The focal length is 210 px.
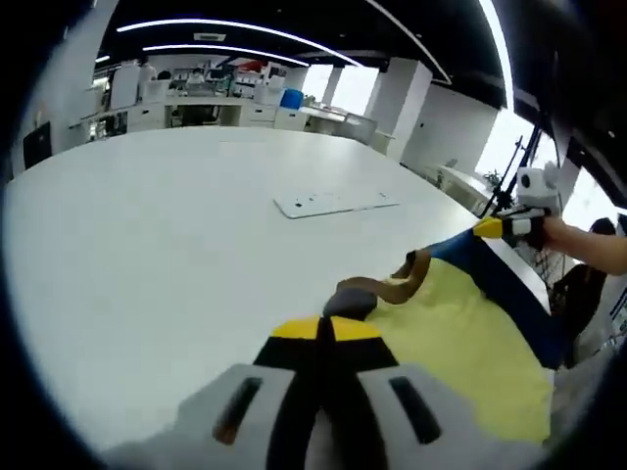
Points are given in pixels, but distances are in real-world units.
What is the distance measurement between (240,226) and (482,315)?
1.092 feet

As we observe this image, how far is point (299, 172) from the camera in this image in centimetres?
42.9

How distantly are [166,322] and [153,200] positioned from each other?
0.198 m

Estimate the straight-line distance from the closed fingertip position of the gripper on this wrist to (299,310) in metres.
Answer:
0.056

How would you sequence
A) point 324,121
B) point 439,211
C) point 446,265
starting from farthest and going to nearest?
point 324,121
point 439,211
point 446,265

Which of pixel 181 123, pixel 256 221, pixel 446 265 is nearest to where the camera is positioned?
pixel 446 265

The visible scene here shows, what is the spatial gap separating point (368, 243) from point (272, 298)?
16.5 centimetres

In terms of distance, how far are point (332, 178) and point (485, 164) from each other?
503.1 centimetres

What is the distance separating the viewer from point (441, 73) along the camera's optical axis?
306.9 cm

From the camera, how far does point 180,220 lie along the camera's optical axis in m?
0.213

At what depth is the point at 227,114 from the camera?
6.467 ft

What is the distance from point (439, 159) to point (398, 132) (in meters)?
1.330

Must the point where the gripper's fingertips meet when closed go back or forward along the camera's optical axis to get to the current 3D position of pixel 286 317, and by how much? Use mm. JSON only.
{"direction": "forward", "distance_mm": 40}

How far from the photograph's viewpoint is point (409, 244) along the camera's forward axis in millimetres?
322

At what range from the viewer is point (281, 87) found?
1.861m

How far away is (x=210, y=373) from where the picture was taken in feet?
0.341

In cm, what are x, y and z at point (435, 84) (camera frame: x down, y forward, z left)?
(-374.9, 368.1, -288.9)

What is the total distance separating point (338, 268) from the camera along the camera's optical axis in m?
0.232

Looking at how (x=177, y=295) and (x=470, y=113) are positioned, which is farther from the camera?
(x=470, y=113)

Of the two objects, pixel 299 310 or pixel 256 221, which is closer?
pixel 299 310

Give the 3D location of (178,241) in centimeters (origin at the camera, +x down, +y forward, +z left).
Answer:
(1.0, 18.9, 15.6)

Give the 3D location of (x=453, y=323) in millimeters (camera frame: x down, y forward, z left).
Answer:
(100, 178, -144)

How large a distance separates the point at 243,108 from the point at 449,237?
2070mm

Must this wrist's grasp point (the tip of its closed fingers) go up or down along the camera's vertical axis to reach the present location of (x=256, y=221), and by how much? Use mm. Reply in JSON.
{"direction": "up", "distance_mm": 64}

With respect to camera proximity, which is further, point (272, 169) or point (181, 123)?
point (181, 123)

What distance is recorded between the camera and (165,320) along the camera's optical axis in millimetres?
120

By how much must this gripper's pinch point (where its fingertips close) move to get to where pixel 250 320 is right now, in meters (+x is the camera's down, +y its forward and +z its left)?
(0.021, 0.027, 0.055)
